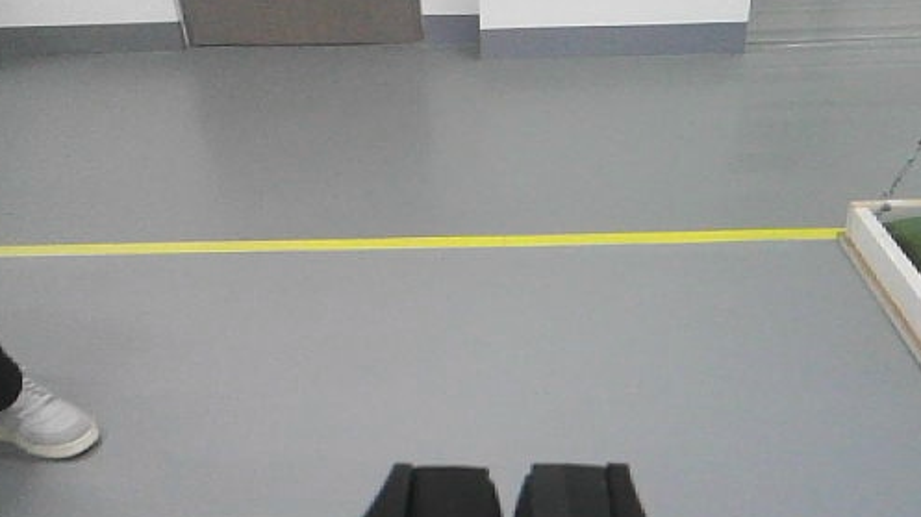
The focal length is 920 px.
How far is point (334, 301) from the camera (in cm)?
188.5
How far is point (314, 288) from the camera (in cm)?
193.4
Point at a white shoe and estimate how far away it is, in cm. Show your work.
Pixel: (47, 427)
Edges: (17, 445), (34, 384)
Size in pixels = √((34 − 17)² + (445 − 384)²) = 63 px
Physical size ≈ 10.1 cm
Depth = focal length × physical size / size in pixels = 920 × 10.1 / 63 = 147.5 cm
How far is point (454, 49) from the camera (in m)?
3.43
